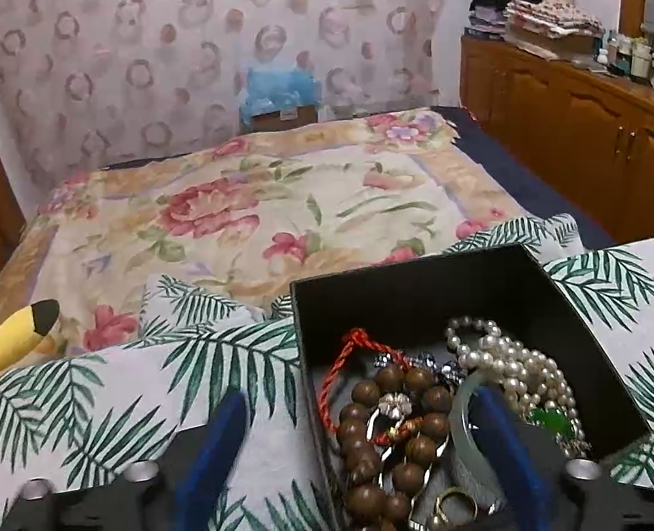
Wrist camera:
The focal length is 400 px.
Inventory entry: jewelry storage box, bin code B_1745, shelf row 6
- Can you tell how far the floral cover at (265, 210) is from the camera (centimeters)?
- About 92.6 cm.
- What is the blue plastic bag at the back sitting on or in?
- The blue plastic bag is on or in a small brown box at the far end of the bed.
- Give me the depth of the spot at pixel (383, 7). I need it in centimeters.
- About 163.8 cm.
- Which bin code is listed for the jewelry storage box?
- The listed bin code is B_1745.
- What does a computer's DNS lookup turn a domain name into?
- An IP address
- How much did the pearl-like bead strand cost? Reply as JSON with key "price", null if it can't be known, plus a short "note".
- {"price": null, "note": "can't tell the price from the photo"}
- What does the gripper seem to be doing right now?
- It seems to be reaching into an open box of jewelry, likely to pick up or place a piece.
